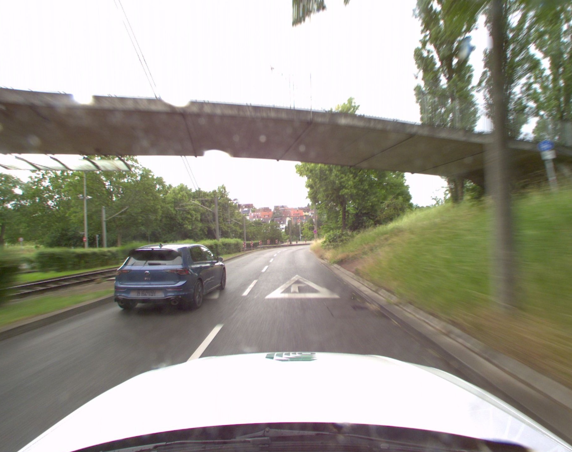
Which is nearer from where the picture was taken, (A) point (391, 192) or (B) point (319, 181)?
(B) point (319, 181)

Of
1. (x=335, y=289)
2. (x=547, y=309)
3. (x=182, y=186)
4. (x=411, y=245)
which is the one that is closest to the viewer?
(x=547, y=309)

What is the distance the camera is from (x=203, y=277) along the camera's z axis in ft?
23.1

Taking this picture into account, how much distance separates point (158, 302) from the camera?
18.2 feet

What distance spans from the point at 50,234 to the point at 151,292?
2490 inches

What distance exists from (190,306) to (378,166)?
40.6ft

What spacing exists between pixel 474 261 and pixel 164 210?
52.9 metres

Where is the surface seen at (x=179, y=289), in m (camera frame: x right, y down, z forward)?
(-2.03, 1.21, 5.79)

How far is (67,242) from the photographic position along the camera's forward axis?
55.2 meters

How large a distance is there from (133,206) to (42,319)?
178 feet

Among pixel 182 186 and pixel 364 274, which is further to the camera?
pixel 182 186

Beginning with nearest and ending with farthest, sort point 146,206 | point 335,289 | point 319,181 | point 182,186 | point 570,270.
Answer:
point 570,270, point 335,289, point 319,181, point 146,206, point 182,186

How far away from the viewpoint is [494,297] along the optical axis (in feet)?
12.2

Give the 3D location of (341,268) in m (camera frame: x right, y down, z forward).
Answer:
(2.45, 1.86, 13.56)

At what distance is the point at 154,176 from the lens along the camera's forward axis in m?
53.3

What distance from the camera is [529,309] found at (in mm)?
3451

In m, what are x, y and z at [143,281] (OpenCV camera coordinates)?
(-2.61, 1.01, 5.58)

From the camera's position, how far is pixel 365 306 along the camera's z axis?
696 centimetres

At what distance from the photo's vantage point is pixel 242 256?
92.3ft

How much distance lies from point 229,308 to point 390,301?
3505 mm

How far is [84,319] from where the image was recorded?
6.05 metres

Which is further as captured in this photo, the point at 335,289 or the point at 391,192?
the point at 391,192

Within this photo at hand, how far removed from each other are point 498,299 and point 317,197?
17322 mm
